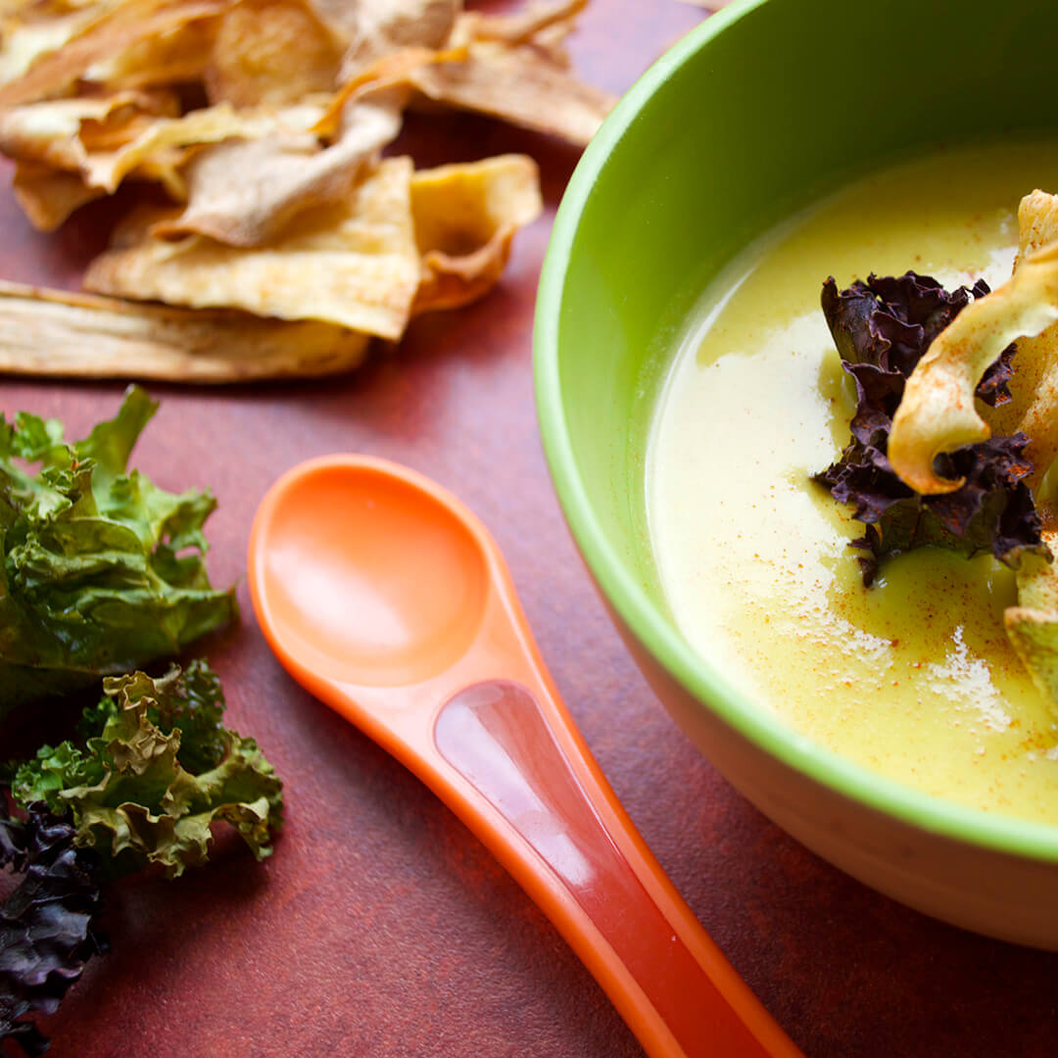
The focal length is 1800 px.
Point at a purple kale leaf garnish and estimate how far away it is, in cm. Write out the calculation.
Location: (880, 380)
Edges: (869, 278), (966, 555)
Span in pixels = sqrt((966 - 869)^2 + (555 - 278)^2) = 293 px
True span ≈ 3.5 cm
Depth = focal length * true span / span in pixels = 1800 * 3.5 / 293 = 21.5 cm
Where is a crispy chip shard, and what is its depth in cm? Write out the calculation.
Location: (291, 265)
Edges: (84, 281), (418, 253)
Span in pixels = sqrt((418 - 84)^2 + (281 - 253)^2) = 335 px
True span ≈ 5.1 cm
Depth = focal length * true span / span in pixels = 1800 * 5.1 / 335 = 27.4 cm
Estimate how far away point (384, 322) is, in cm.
26.8
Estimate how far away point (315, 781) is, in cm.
24.4
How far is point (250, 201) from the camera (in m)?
0.275
